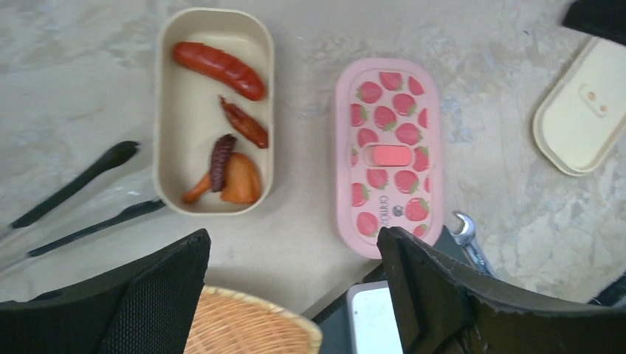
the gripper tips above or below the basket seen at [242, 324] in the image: above
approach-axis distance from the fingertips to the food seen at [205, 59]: 20 cm
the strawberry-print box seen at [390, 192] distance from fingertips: 16 cm
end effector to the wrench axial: 10 cm
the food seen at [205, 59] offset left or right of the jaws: left 10 cm
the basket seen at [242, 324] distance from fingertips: 19 cm
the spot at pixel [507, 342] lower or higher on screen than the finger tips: lower
